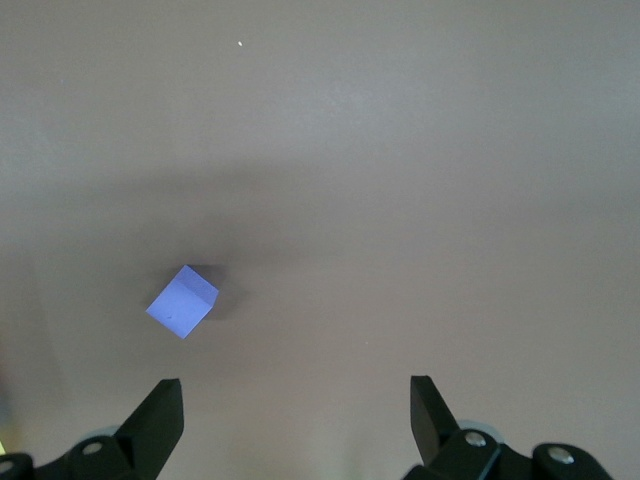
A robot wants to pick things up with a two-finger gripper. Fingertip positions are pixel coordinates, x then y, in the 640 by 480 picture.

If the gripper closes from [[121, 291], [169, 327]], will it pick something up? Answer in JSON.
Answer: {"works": false, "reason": "slips"}

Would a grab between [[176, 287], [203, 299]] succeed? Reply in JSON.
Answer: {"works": false, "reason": "too_narrow"}

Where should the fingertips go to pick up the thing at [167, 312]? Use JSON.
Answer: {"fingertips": [[160, 281], [209, 317]]}

